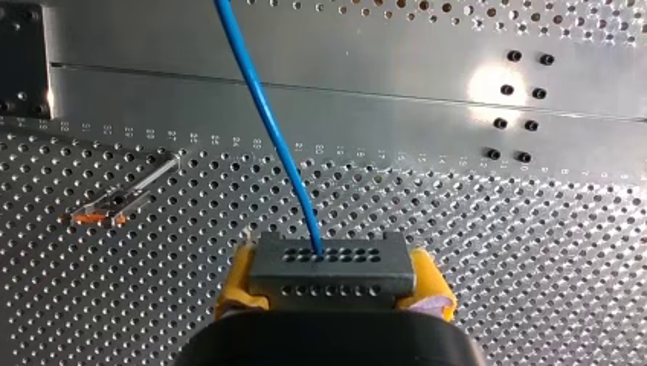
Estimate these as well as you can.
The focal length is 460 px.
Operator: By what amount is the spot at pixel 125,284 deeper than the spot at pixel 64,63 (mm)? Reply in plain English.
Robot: By about 67 millimeters.
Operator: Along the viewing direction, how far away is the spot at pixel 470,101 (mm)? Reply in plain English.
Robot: Close to 429 millimeters.
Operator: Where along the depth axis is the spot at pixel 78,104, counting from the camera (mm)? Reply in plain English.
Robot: 427 millimeters or so.
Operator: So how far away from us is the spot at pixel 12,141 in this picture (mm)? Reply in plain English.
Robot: 436 millimeters from the camera.
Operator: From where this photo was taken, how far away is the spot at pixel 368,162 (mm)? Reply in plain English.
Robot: 446 millimeters or so.
